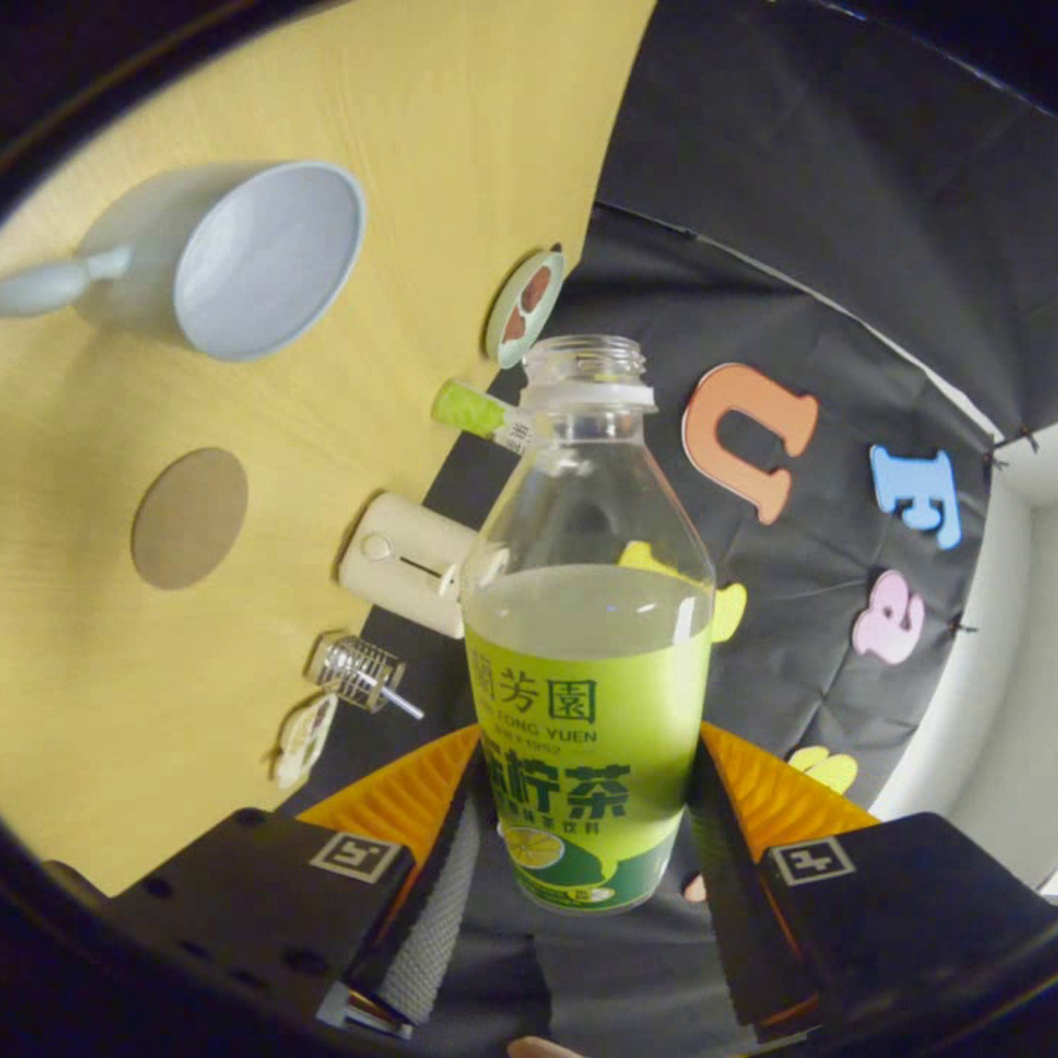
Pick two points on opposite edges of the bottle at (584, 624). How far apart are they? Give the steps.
Real span ~ 5.2 cm
Opposite edges: (466, 624), (710, 624)
Span in the image = 710 - 466 = 244 px
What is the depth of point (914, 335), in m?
0.903
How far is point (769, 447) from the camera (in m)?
0.925
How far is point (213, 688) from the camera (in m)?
0.344
